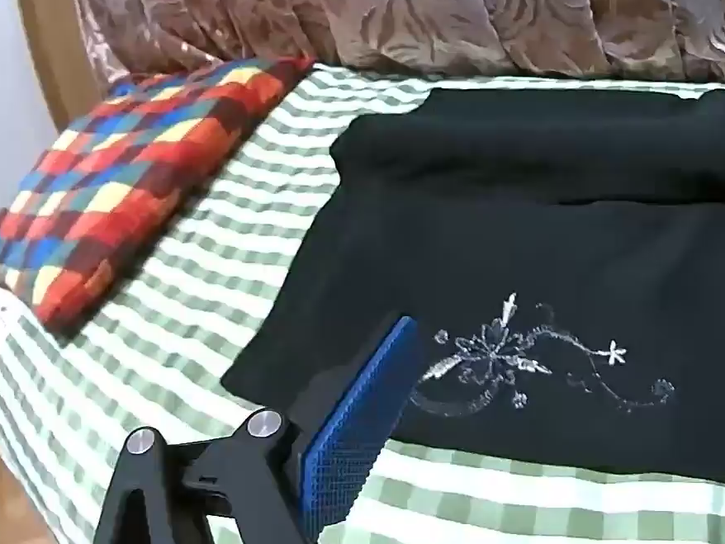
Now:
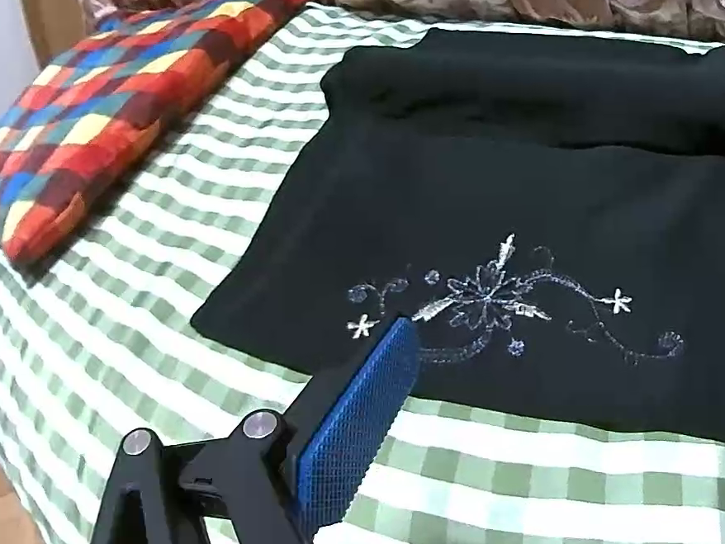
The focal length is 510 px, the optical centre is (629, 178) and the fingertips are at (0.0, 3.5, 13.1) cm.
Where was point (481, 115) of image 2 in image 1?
[483, 177]
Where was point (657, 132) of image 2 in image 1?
[651, 183]
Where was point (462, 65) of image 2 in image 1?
[464, 129]
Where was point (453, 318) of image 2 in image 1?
[462, 374]
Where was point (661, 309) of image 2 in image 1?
[655, 358]
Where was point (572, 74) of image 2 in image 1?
[568, 132]
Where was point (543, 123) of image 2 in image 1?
[542, 182]
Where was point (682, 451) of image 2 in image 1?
[674, 490]
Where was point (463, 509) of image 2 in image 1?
out of view
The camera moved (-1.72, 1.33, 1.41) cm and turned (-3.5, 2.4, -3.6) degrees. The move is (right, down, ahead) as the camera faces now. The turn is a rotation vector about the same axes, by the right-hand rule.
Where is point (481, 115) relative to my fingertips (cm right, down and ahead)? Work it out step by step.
In image 1: (483, 177)
Lens distortion: too large to triangulate
Depth by eye ≈ 32.1 cm
Right of the camera ≈ -9.6 cm
Down from the camera ≈ -4.1 cm
From the fingertips = (right, down, depth) − fingertips = (-9.6, -4.1, 32.1) − (0.0, 3.5, 13.1) = (-9.6, -7.6, 19.0) cm
Would the fingertips close on that exact spot? no
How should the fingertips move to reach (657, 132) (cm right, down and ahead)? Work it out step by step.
In image 1: (651, 183)
Lens distortion: small
Without the rotation = (651, 183) rotated by (3.5, -2.4, 3.6) degrees = (630, 153)
Parallax in x = 630 − 657 = -27 px
Pixels from centre = 630 − 629 = 1 px
Depth = (focal length × move right − pixels from centre × move ahead) / parallax = (510 × (-1.72) − 1 × 1.41) / (-27) = (-877.2 − 1.41) / (-27) = -878.61 / (-27) = 32.5 cm
Right of the camera = (x − centre x) × depth / focal length = (657 − 629) × 32.5 / 510 = 1.8 cm
Down from the camera = (y − centre y) × depth / focal length = (132 − 178) × 32.5 / 510 = -2.9 cm
From the fingertips = (right, down, depth) − fingertips = (1.8, -2.9, 32.5) − (0.0, 3.5, 13.1) = (1.8, -6.4, 19.4) cm
Would the fingertips close on that exact spot? no
